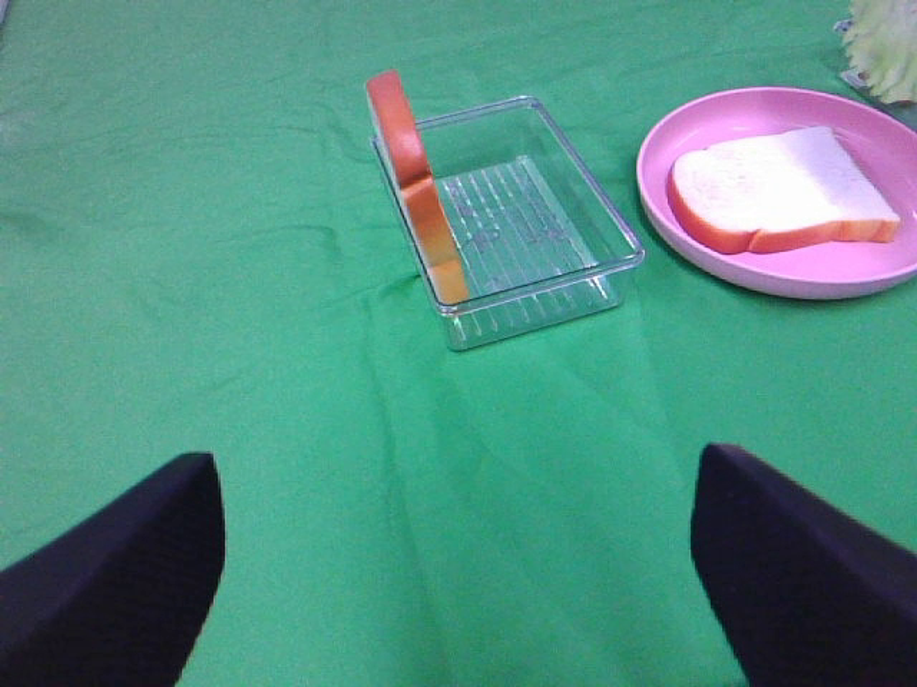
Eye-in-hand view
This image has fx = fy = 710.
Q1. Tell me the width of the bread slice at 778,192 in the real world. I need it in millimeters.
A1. 135 millimeters

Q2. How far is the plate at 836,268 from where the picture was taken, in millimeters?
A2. 468 millimeters

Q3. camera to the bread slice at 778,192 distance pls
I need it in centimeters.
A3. 49.3 centimeters

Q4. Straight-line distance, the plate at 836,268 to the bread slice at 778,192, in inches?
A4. 2.6 inches

